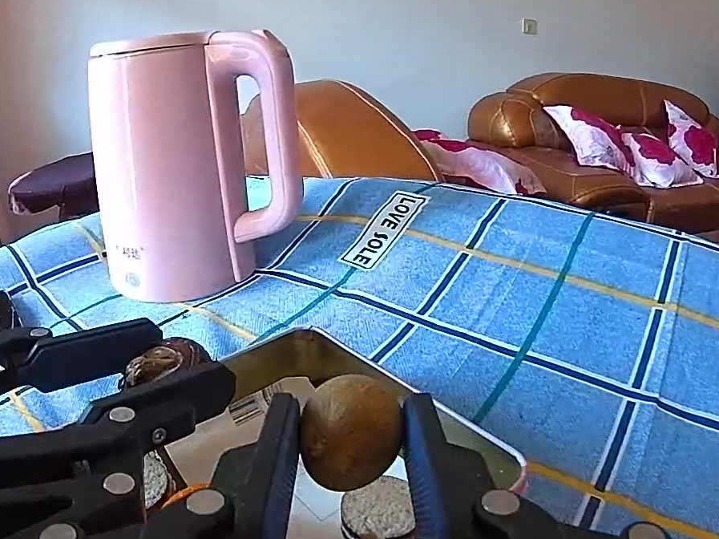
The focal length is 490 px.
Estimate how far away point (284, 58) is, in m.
0.33
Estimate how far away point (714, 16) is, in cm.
258.8
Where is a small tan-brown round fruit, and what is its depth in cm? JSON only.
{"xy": [351, 424], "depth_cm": 11.0}
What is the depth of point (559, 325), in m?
0.31
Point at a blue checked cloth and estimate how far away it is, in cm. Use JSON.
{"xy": [663, 378], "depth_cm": 25.3}
